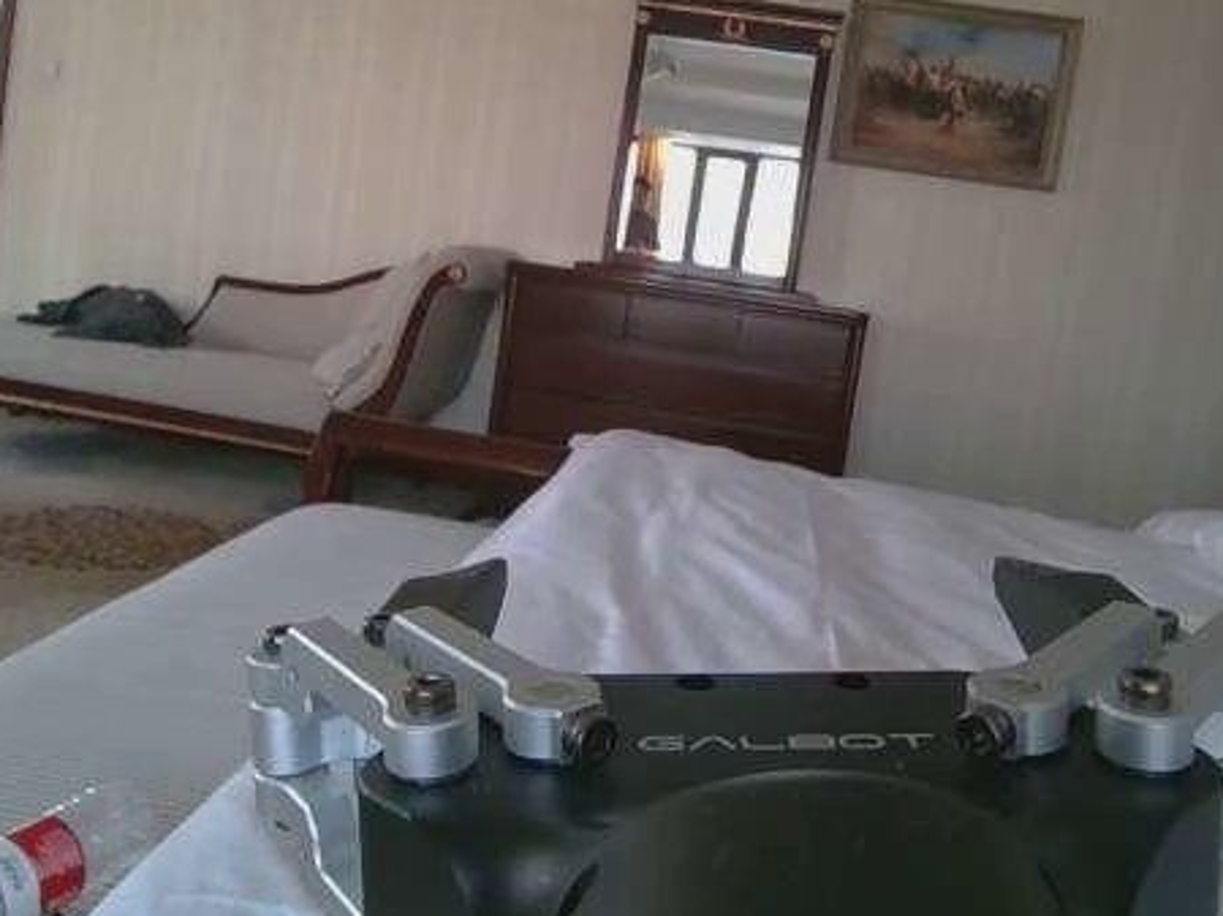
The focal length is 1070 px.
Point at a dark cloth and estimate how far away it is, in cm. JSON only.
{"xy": [112, 313], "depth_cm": 352.3}
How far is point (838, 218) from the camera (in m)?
3.736
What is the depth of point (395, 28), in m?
3.778
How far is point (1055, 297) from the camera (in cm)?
370.6
